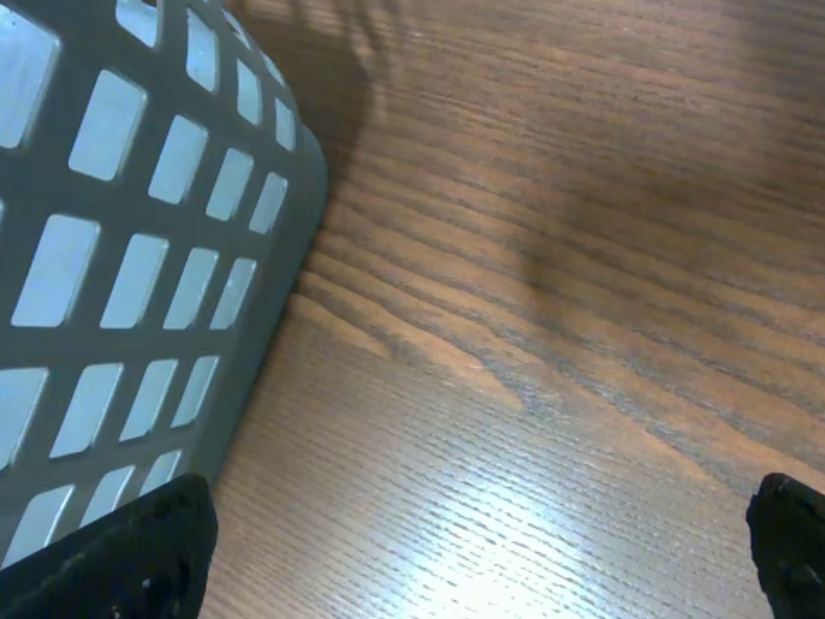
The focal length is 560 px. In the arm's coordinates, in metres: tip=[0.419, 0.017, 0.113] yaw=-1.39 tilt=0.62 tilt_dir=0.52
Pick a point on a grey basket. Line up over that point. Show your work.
Grey basket: at (119, 224)
Going straight down, the gripper lands at: (543, 438)
Offset right in the picture ≈ -0.084 m
Offset up in the picture ≈ 0.056 m
Picture right, in the arm's axes = (cos(yaw), sin(yaw)) = (cos(-1.39), sin(-1.39)) = (0.180, -0.984)
Picture up, in the arm's axes = (-sin(yaw), cos(yaw)) = (0.984, 0.180)
Move = offset right × picture right + offset up × picture up = -0.084 × (0.180, -0.984) + 0.056 × (0.984, 0.180) = (0.040, 0.093) m
Goal = tip + move = (0.419, 0.017) + (0.040, 0.093) = (0.459, 0.110) m
Distance to move = √(0.040² + 0.093²) = 0.101 m
Lined up to begin with (within 0.02 m)? 0.101 ≥ 0.02, so no
